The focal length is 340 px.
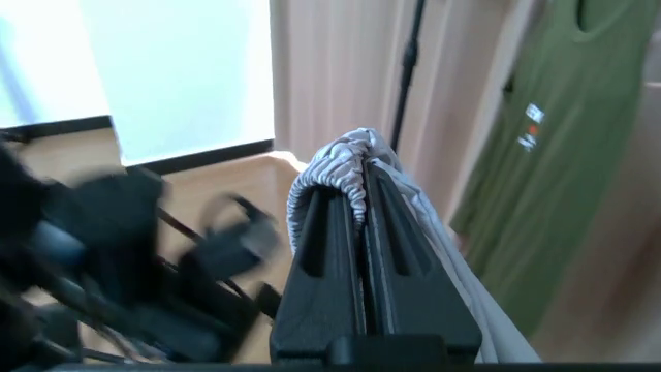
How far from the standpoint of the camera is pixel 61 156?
5.832 feet

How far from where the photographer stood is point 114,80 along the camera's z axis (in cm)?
144.8

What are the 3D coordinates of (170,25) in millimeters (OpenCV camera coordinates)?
(-685, -698, 1432)

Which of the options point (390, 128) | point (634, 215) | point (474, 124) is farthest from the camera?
point (390, 128)

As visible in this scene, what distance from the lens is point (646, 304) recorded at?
610 millimetres

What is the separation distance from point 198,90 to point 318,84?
68.7 cm

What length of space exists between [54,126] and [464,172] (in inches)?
84.31

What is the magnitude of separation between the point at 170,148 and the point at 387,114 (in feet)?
3.980

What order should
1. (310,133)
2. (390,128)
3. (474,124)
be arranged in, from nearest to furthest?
(474,124)
(390,128)
(310,133)

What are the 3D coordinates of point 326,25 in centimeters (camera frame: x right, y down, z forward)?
(-0.9, -55.3, 114.2)

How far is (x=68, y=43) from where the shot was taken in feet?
5.467

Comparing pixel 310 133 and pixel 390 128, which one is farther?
pixel 310 133

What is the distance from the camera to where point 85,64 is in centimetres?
175.1

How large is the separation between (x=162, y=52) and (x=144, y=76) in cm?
14.0

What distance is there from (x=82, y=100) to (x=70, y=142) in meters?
0.256

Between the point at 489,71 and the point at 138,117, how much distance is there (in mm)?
1512

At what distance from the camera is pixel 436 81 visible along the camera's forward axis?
86.1 centimetres

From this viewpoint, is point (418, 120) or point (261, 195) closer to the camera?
point (418, 120)

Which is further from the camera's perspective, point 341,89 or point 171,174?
point 171,174

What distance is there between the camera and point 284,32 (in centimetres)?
137.3

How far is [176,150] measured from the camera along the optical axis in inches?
68.49

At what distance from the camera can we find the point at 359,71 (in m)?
1.062

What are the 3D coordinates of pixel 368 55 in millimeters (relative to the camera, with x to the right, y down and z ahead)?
(116, -396, 1005)
